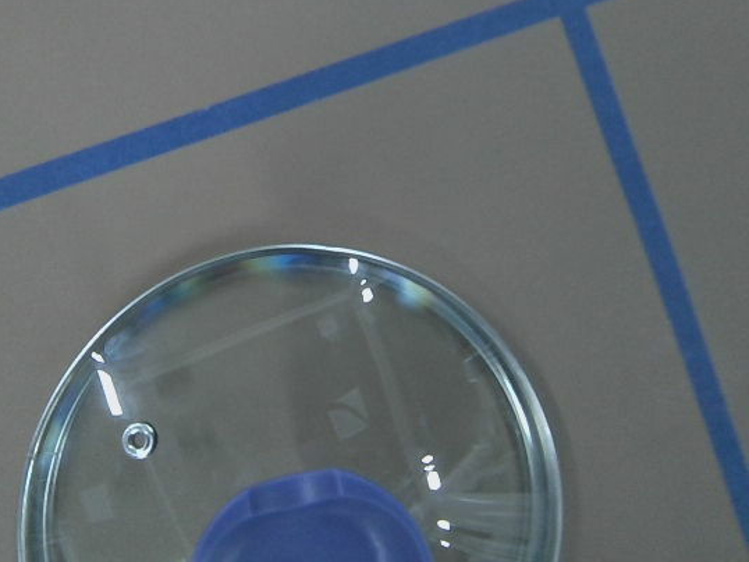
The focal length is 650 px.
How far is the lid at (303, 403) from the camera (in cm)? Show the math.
Physical size ≈ 16.1 cm
Opposite edges: (49, 403), (538, 403)
Apparent size = 538 - 49 = 489 px
Depth = focal length * physical size / apparent size = 650 * 16.1 / 489 = 21.4 cm
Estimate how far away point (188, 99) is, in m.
0.216
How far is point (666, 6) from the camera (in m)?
0.231
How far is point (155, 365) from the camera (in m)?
0.213
